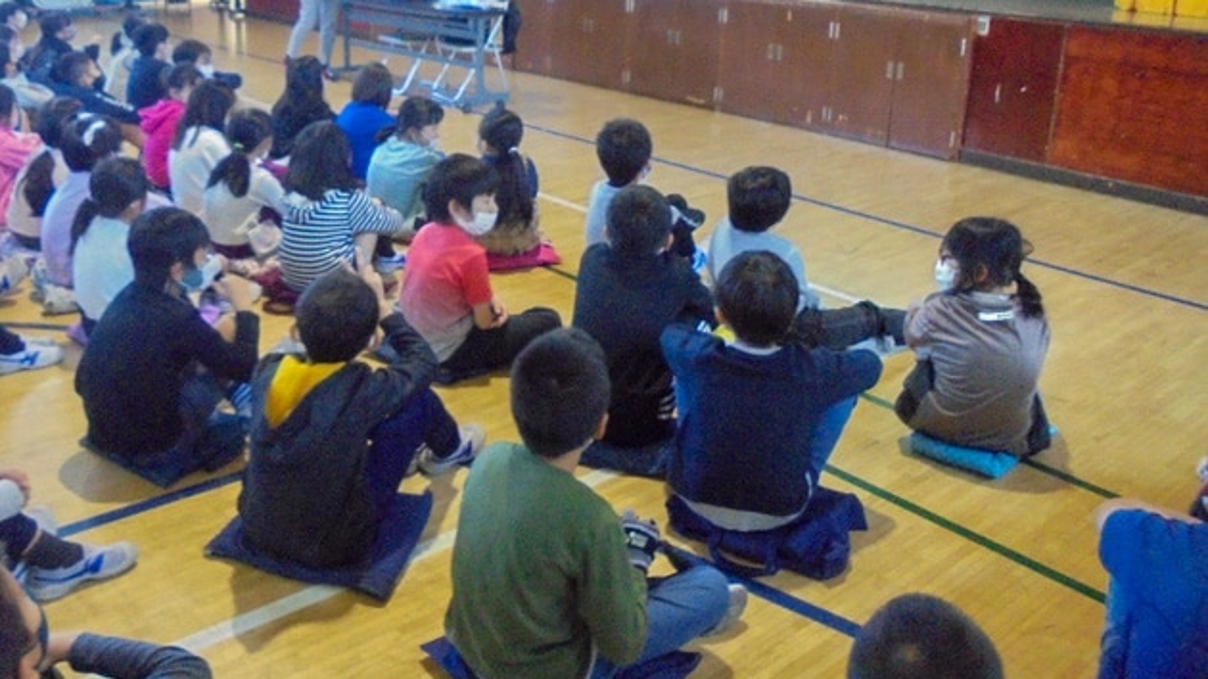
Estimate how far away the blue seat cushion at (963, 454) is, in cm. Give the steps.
Edges: (906, 444), (1015, 468)
Physical size ≈ 29.8 cm
Apparent size = √((1015 - 906)² + (468 - 444)²) = 112 px
Focal length ≈ 1110 px
Distance = focal length × physical size / apparent size = 1110 × 29.8 / 112 = 295.3 cm
